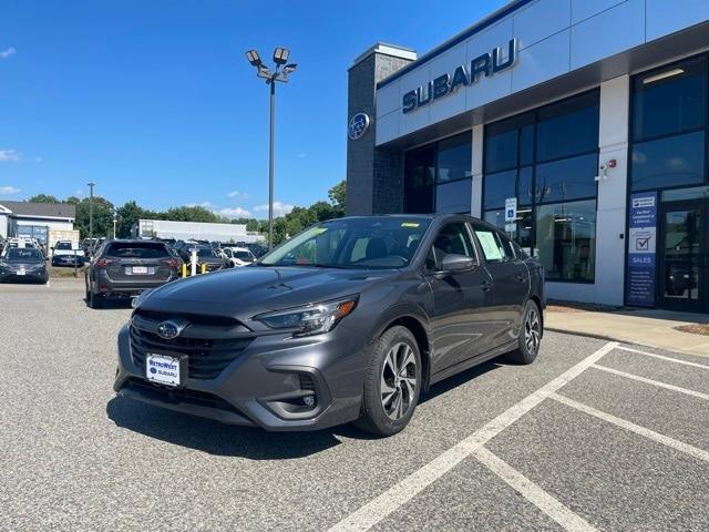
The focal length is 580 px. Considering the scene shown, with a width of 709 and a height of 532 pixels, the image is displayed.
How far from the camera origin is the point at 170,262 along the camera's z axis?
1255cm

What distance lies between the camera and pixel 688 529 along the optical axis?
9.20 feet

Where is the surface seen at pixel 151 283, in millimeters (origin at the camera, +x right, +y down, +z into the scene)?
(-4333, 366, 12367)

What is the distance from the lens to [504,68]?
53.7 ft

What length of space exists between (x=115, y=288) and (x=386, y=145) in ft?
45.1

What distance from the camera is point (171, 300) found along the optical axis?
149 inches

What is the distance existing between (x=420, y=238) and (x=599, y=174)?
38.5ft

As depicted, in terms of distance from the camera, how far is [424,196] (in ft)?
75.2

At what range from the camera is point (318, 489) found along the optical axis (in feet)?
10.3

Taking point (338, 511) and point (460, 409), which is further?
point (460, 409)

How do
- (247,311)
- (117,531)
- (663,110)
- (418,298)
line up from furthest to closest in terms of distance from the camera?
(663,110), (418,298), (247,311), (117,531)

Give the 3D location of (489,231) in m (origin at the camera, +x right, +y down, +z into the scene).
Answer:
(1.42, -0.37, 6.10)

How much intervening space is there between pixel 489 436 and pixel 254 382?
5.89ft

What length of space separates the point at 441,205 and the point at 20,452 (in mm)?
19400

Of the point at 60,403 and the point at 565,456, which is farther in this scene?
the point at 60,403

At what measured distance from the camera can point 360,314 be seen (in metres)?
3.70

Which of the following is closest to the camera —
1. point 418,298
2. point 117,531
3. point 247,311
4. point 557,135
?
point 117,531

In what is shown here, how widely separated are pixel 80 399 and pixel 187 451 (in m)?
1.76

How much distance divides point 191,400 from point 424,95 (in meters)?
18.1

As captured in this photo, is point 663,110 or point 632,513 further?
point 663,110

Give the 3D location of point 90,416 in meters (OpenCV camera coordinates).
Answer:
(-2.00, 1.14, 4.39)

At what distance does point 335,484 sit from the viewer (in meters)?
3.20

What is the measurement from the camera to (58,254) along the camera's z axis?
35.1 m
